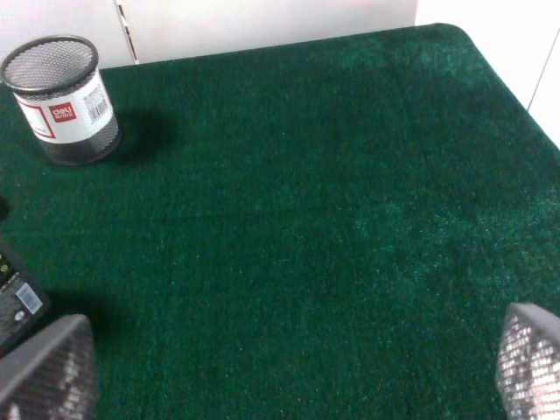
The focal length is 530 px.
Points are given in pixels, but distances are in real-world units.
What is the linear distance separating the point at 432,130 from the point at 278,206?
7.24 inches

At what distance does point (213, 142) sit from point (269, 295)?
0.645 ft

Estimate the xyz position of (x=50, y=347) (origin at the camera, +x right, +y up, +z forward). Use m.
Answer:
(-0.042, -0.025, 0.099)

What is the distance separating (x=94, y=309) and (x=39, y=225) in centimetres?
11.5

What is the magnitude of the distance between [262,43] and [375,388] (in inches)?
18.46

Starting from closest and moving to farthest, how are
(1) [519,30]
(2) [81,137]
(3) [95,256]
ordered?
(3) [95,256] → (2) [81,137] → (1) [519,30]

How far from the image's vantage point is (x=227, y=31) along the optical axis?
2.173 feet

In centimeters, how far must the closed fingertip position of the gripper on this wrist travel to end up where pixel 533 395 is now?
5.2

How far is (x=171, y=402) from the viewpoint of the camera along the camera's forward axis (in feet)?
1.236

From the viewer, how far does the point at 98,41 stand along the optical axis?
2.120 ft

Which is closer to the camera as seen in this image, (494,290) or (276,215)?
(494,290)

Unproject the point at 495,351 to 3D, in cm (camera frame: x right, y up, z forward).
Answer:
(15.8, -10.0, 38.6)

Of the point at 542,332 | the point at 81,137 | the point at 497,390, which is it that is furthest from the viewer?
the point at 81,137

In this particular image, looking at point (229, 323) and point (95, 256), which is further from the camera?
point (95, 256)

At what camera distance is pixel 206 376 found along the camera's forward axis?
0.387 meters

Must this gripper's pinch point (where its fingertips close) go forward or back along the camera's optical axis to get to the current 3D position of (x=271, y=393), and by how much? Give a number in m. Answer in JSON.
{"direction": "forward", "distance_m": 0.257}

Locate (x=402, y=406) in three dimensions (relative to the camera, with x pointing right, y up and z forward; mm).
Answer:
(86, -132, 365)

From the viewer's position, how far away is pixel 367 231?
46.4 cm

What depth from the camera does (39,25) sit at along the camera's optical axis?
62.3cm

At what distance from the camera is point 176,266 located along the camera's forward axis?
45.2 cm

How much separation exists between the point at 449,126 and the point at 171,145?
0.288 metres

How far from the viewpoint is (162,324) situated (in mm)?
418

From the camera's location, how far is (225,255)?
1.497 ft

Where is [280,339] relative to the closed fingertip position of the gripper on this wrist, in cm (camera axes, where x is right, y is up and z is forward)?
(-0.3, -6.6, 28.3)

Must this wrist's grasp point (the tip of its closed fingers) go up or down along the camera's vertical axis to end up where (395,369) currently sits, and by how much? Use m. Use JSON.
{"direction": "down", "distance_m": 0.082}

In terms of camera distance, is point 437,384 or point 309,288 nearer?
point 437,384

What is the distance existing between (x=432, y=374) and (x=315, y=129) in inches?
10.96
